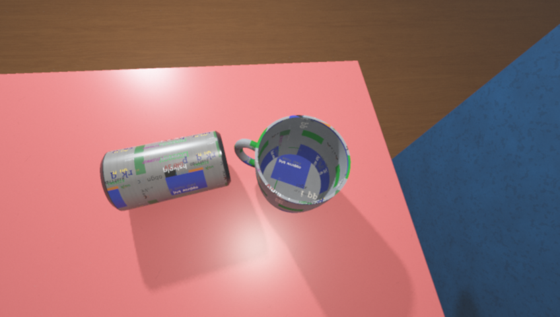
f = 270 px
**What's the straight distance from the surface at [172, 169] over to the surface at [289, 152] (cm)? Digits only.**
14.9

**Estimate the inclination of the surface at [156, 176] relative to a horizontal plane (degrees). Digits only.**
31

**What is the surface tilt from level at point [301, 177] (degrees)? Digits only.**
0

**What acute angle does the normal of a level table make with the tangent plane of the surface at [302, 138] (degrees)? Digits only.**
7

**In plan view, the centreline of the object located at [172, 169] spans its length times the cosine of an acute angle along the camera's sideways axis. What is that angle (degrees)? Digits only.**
17

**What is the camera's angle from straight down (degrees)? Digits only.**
25

